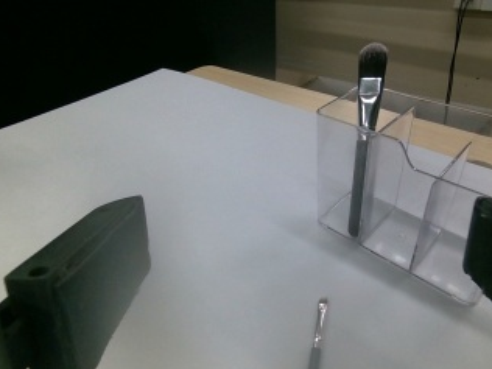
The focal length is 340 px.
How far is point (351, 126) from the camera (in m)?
0.21
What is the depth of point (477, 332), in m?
0.20
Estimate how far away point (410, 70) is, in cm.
139.1
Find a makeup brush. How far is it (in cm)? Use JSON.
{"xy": [372, 63], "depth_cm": 24.1}
